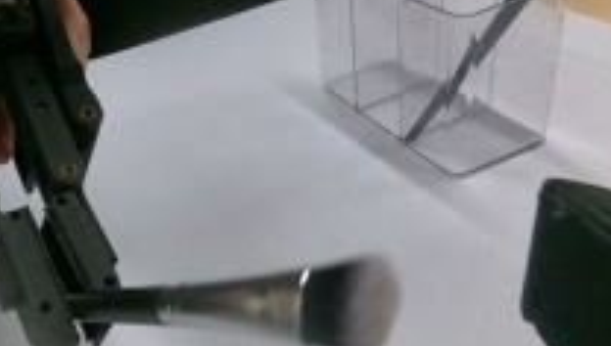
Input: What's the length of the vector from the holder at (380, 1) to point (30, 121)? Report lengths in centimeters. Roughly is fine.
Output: 20
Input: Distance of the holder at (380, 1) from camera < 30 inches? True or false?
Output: true
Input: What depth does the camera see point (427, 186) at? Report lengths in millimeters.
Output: 327
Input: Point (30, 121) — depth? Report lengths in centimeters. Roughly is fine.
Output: 17
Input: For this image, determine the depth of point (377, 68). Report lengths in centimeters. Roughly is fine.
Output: 35
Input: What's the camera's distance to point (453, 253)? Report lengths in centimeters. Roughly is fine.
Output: 29
